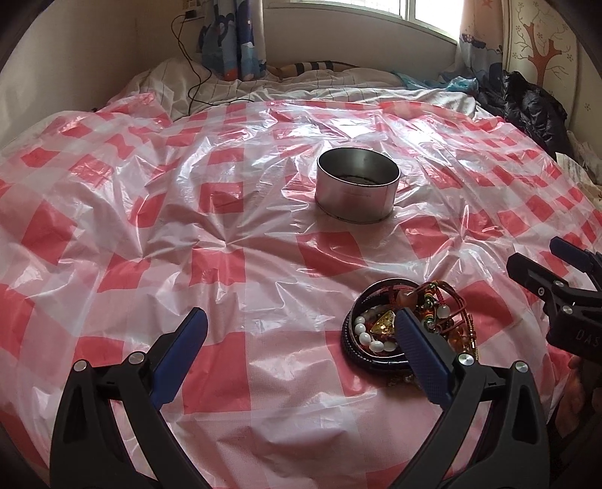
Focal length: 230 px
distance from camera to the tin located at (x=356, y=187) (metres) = 0.216
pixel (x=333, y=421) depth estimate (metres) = 0.101
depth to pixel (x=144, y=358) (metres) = 0.062
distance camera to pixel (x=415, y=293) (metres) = 0.153
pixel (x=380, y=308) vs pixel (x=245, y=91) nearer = pixel (x=380, y=308)
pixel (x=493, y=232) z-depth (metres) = 0.229
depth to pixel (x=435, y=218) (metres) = 0.248
